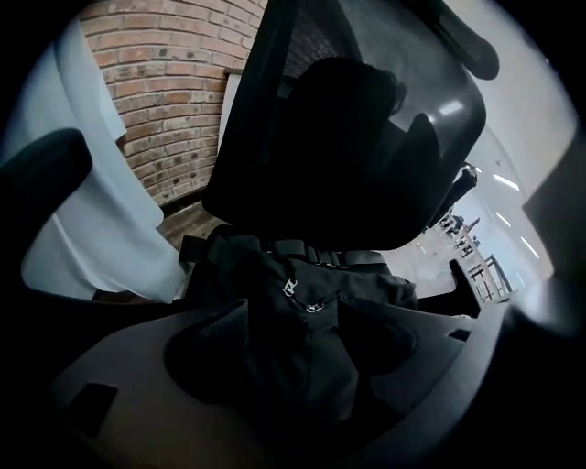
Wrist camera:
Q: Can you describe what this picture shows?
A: A wide-angle view from a gripper shows a black bag resting on a black chair, with a brick wall and pale fabric on the left and a bright room on the right.
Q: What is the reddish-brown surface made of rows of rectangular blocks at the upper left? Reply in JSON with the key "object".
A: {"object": "brick wall"}
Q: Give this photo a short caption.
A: Black bag on an office chair
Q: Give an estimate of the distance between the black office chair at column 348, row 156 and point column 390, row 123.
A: 8.3cm.
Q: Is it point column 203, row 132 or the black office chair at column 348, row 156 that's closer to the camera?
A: The black office chair at column 348, row 156.
